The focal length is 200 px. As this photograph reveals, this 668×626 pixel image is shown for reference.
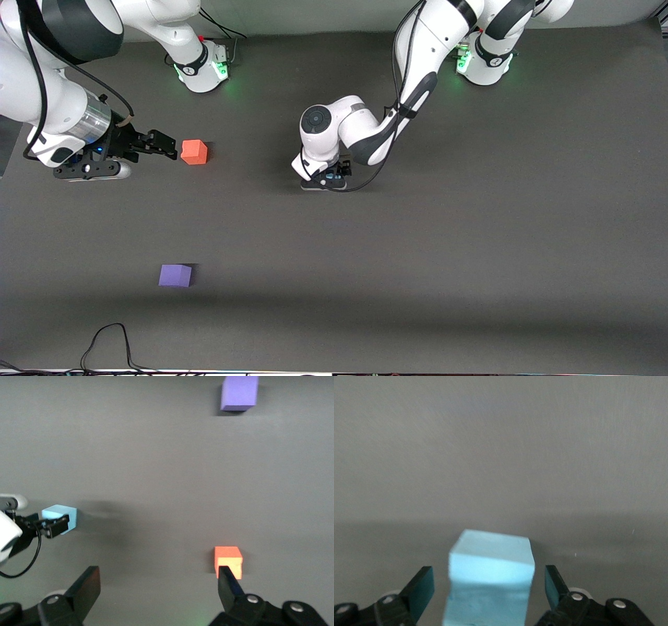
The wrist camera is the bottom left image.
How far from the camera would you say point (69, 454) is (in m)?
0.544

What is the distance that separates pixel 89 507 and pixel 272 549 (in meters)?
0.524

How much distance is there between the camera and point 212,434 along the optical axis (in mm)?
496

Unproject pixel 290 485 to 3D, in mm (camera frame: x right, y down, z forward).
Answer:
(309, -41, 507)

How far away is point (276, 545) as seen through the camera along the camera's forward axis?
547 mm

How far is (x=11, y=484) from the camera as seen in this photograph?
583 mm

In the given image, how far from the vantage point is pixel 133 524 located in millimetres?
574

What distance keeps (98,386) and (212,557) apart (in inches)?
21.34

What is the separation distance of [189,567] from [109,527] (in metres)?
0.258

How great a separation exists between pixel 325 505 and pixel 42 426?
76.5 cm

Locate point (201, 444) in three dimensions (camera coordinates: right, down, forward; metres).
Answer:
(0.082, -0.144, 0.505)

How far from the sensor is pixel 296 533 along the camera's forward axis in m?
0.534

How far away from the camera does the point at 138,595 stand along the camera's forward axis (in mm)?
631

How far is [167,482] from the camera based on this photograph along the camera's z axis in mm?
536

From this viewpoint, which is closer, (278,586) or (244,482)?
(244,482)

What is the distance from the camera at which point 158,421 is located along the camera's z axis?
501 mm

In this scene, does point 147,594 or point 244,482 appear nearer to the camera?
point 244,482

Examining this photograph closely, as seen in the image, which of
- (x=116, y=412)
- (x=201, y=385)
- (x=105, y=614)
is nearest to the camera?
(x=201, y=385)

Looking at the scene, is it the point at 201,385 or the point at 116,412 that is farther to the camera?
the point at 116,412

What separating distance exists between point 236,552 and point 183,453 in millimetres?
294

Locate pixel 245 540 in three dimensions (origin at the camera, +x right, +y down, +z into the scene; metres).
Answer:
(0.212, 0.105, 0.553)

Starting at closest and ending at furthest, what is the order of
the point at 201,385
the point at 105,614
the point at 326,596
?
the point at 201,385, the point at 326,596, the point at 105,614

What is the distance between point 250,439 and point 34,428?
1.848 feet
